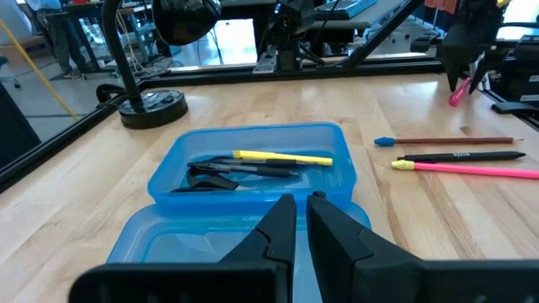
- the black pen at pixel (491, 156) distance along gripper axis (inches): 8.1
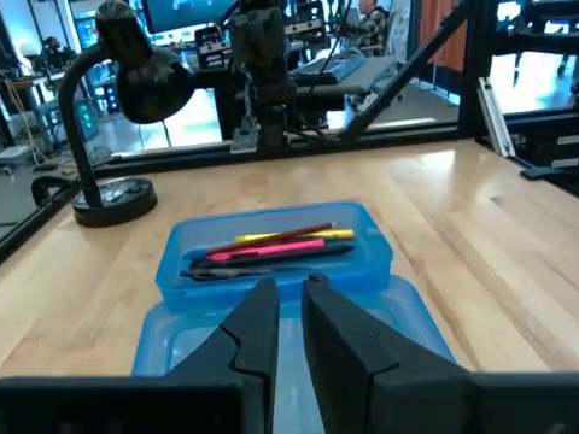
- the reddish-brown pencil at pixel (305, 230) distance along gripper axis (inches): 12.4
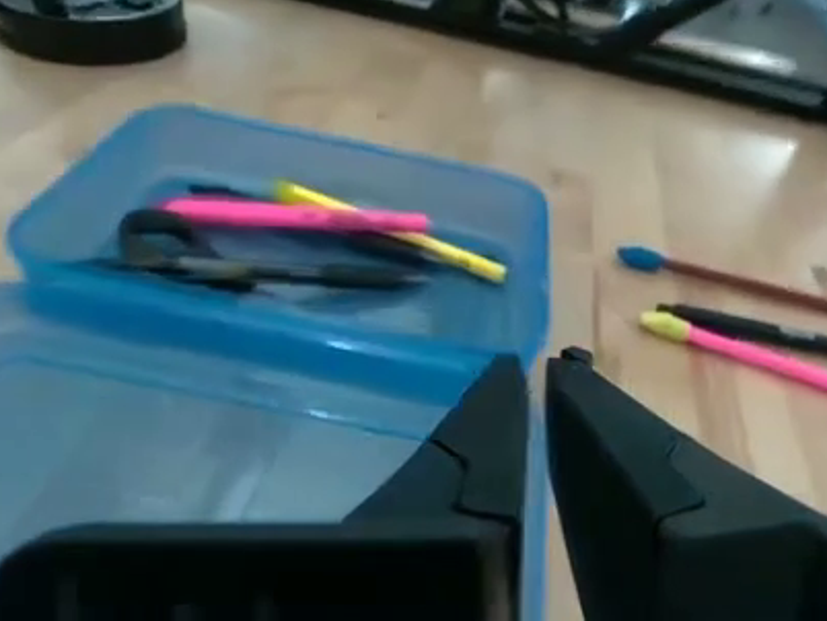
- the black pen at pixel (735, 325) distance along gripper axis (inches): 8.4
